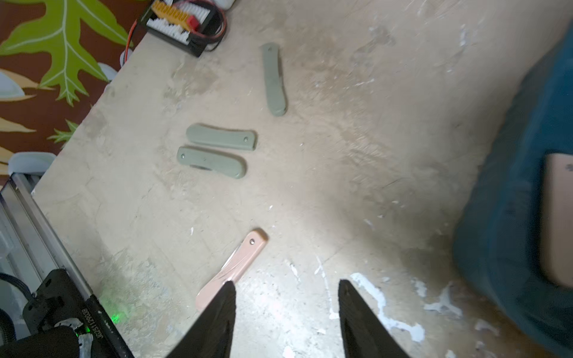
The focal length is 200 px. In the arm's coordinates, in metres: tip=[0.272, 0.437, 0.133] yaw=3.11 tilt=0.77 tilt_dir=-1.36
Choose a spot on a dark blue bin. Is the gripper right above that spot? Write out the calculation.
Dark blue bin: pixel (514, 170)
Going straight down, the gripper lands at: (312, 264)
Offset right in the image ≈ 0.140 m
Offset up in the image ≈ 0.064 m
Image right, in the arm's axes = (cos(yaw), sin(yaw)) = (cos(3.11), sin(3.11)) = (-1.000, 0.032)
Image up, in the arm's axes = (-sin(yaw), cos(yaw)) = (-0.032, -1.000)
Move = offset right × image right + offset up × image up = 0.140 × (-1.000, 0.032) + 0.064 × (-0.032, -1.000) = (-0.142, -0.060) m
Goal = tip + move = (0.272, 0.437) + (-0.142, -0.060) = (0.130, 0.377) m
Length of the move = √((-0.142)² + (-0.060)²) = 0.154 m
Lined up (within 0.02 m)? 0.154 ≥ 0.02, so no
